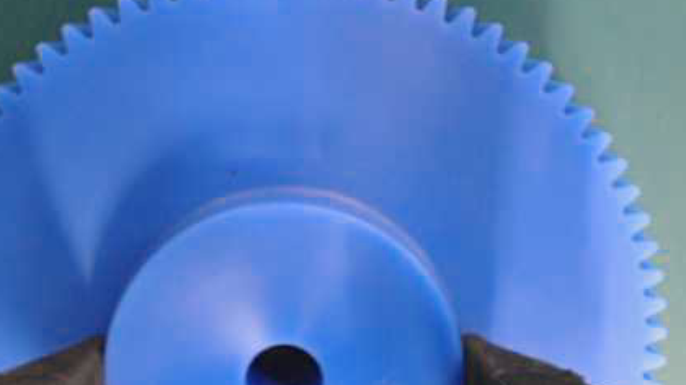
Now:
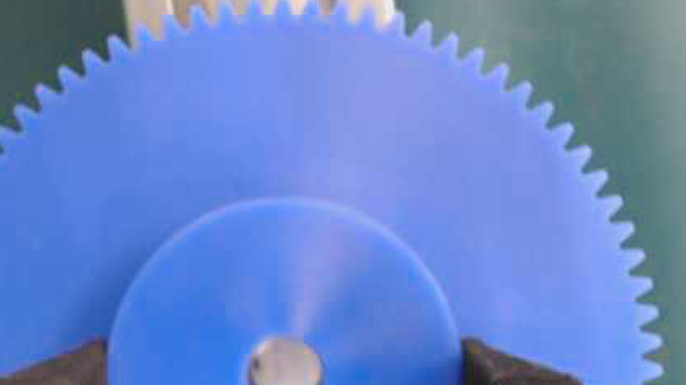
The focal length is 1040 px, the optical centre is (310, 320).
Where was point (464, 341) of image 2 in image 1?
moved
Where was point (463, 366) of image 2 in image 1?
moved
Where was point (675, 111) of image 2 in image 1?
out of view
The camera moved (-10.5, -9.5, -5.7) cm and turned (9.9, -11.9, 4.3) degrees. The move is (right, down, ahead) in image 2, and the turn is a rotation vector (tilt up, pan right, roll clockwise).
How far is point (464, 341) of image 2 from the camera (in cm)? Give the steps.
Match in image 1: it moved, so can't triangulate
Depth by eye ≈ 16.1 cm
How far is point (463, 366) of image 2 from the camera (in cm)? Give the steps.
Match in image 1: it moved, so can't triangulate
Depth by eye ≈ 16.1 cm
